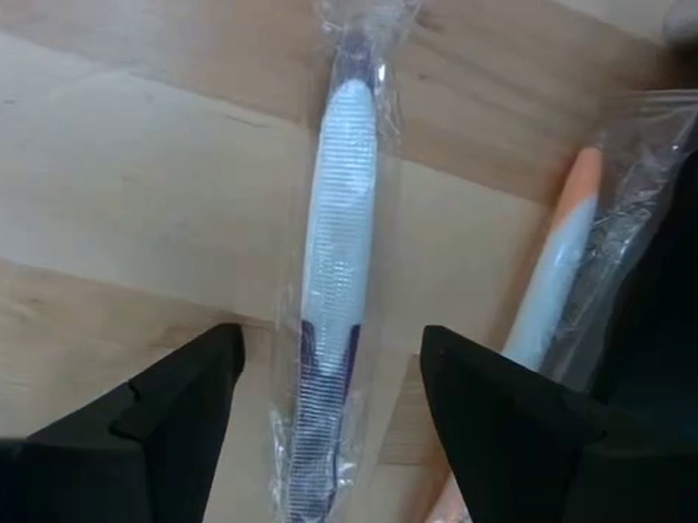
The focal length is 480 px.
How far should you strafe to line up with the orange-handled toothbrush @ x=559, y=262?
Right: 5 centimetres
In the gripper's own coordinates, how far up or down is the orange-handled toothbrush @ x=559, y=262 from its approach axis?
Up: 2 centimetres
